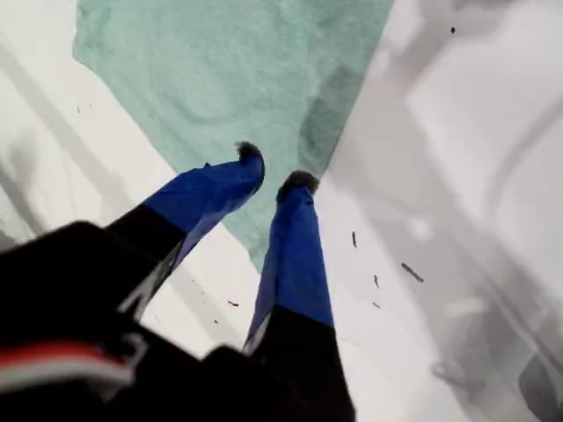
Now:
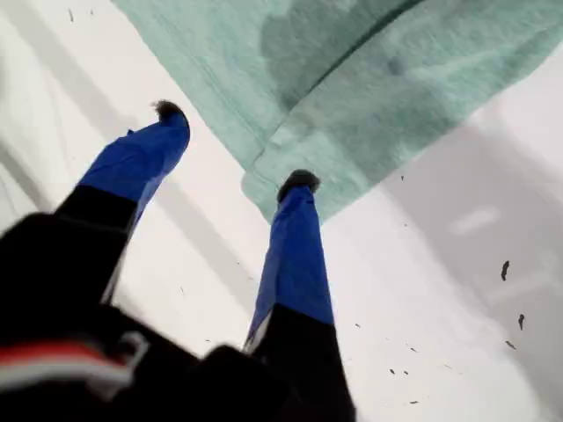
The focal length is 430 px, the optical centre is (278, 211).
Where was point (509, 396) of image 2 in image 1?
[391, 358]
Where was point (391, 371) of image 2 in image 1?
hidden
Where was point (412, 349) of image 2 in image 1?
hidden
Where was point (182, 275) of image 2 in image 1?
[156, 303]
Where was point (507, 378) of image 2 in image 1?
[385, 340]
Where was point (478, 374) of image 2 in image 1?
[366, 341]
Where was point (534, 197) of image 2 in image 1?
[359, 179]
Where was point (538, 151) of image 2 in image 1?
[353, 147]
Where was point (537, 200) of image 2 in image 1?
[361, 181]
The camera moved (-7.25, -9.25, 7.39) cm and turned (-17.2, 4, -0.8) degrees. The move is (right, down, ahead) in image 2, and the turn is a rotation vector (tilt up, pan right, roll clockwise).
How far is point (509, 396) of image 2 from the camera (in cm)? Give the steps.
In image 1: (391, 358)
Lens distortion: small
Corrected for the turn = (391, 358) rotated by (17.2, -4, 0.8) degrees = (353, 224)
Disparity in y = 224 − 396 = -172 px
Pixels from centre = 224 − 211 = 13 px
Depth = (focal length × move down − pixels from centre × move ahead) ÷ disparity = (430 × (-9.25) − 13 × 7.39) ÷ (-172) = (-3977.5 − 96.07) ÷ (-172) = -4073.57 ÷ (-172) = 23.7 cm
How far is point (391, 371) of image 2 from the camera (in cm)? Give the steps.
In image 1: hidden, so can't triangulate
Depth by eye ≈ 27.4 cm
